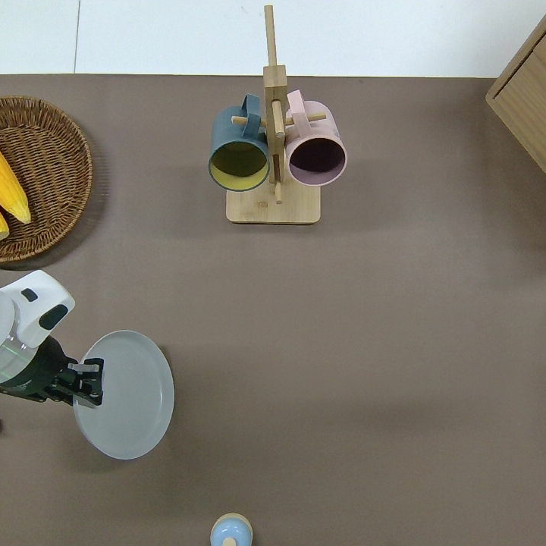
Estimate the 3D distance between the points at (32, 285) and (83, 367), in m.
0.122
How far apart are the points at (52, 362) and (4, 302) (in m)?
0.100
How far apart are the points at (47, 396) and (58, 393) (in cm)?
2.6
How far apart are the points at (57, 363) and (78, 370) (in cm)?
3.4
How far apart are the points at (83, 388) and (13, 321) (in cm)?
17.5
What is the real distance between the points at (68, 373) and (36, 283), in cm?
11.8
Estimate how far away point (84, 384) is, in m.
0.685
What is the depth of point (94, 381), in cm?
64.7
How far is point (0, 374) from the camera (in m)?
0.538
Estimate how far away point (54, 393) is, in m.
0.672
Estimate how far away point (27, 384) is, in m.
0.582
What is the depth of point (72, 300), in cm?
57.6
